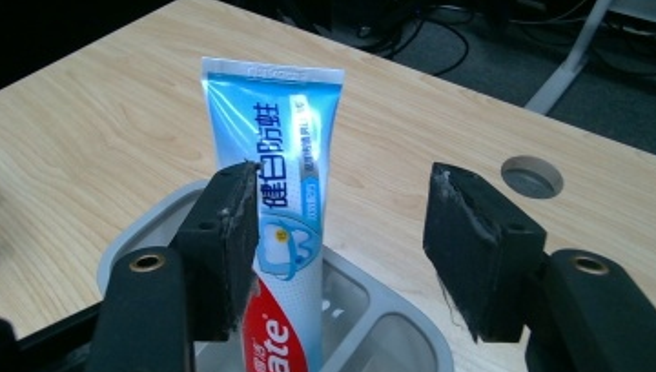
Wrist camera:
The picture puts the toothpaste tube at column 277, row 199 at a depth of 0.151 meters.
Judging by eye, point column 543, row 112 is 1.301 meters from the camera.
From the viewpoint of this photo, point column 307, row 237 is 0.154 meters away.
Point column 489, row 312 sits 0.077 meters from the camera.
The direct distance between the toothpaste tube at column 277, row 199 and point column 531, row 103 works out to 1.394 meters.
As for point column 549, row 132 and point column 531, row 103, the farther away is point column 531, row 103.
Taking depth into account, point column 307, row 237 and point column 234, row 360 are 0.140 meters apart.
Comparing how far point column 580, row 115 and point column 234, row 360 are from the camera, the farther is point column 580, row 115.
